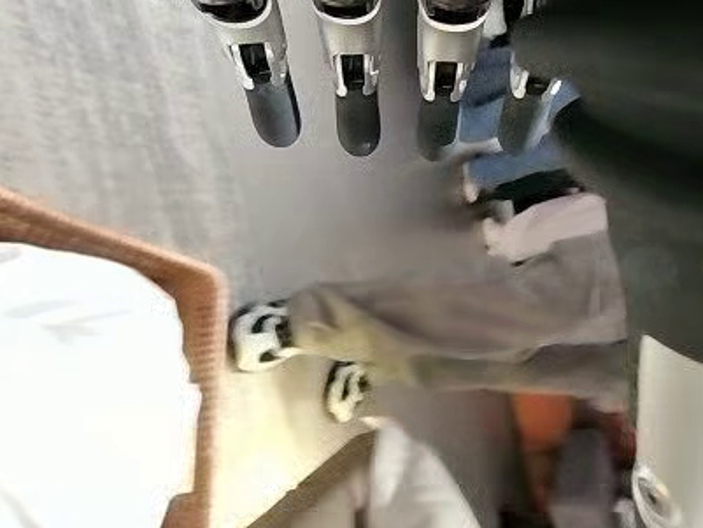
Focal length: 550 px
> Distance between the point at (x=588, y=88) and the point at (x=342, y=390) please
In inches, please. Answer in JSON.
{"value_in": 42.3}
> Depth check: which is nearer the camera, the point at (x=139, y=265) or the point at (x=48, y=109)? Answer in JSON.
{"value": "point at (x=139, y=265)"}
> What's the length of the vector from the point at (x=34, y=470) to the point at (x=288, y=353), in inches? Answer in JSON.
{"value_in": 25.5}
